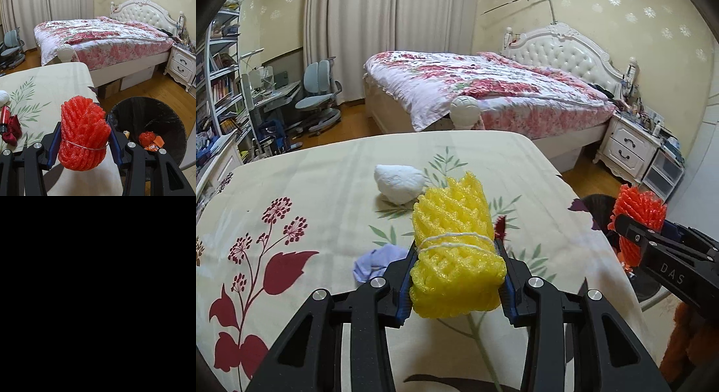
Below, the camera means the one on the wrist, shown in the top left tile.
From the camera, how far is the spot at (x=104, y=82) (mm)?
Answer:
about 929mm
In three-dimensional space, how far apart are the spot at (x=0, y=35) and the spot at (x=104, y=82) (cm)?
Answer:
about 281.3cm
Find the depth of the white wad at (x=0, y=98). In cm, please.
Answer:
about 19.2cm
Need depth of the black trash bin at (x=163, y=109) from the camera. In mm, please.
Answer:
about 345mm
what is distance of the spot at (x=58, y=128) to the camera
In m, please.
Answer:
about 0.098m
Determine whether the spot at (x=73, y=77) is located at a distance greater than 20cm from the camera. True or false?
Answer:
true
